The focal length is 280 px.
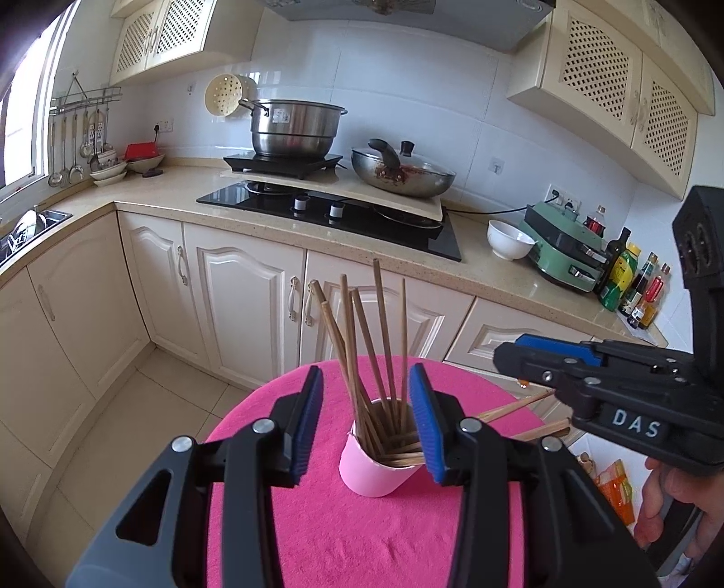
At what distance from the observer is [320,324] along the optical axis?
0.75 meters

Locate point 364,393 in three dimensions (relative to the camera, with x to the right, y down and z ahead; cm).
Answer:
(0.0, 8.1, 24.0)

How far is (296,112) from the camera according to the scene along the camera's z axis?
0.61m

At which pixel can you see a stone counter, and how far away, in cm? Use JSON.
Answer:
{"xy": [272, 222], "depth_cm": 62.3}

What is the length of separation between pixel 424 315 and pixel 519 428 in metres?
0.35

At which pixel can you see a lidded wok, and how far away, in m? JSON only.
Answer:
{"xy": [403, 174], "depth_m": 0.636}

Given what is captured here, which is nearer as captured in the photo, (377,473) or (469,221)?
(377,473)

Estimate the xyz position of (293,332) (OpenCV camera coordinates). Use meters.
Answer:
(-0.204, 0.086, 0.786)

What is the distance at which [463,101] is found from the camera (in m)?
0.79

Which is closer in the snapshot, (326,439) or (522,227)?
(326,439)

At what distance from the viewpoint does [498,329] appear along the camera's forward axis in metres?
0.64

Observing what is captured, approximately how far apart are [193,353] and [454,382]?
3.419 ft

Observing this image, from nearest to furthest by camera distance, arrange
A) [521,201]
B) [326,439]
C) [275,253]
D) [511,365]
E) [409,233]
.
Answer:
[511,365] → [326,439] → [275,253] → [409,233] → [521,201]

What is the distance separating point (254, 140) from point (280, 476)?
2.899ft

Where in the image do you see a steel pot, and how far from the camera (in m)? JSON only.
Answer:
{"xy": [294, 129], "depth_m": 0.648}

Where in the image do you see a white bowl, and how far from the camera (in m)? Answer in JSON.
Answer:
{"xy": [509, 240], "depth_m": 0.669}

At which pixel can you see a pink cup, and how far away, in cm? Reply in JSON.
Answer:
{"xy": [378, 471], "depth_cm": 21.4}

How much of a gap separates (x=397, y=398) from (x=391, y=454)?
0.06m

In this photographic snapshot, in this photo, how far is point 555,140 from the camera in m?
0.76

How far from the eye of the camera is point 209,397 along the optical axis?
1.01 meters

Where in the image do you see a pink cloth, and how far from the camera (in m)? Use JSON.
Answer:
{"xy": [353, 538], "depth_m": 0.220}

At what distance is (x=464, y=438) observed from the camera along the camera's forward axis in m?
0.07

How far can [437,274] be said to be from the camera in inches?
22.95
